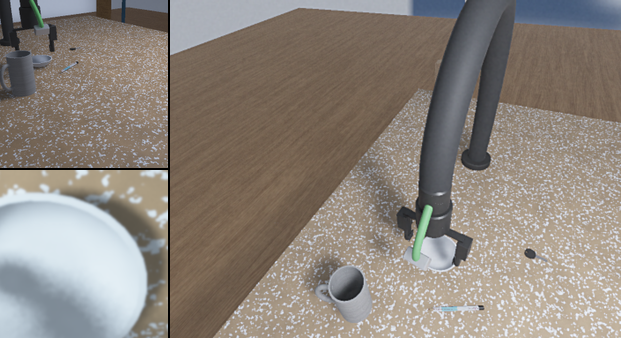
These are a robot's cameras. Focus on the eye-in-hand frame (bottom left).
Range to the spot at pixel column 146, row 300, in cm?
17.4 cm.
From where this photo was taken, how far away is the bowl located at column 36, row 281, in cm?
15.6 cm.
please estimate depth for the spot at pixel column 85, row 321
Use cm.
16.2 cm.
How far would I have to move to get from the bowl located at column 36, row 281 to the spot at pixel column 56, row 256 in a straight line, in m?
0.017 m.
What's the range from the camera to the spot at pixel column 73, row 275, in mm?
156 mm.
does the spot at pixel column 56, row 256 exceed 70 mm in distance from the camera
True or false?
True.
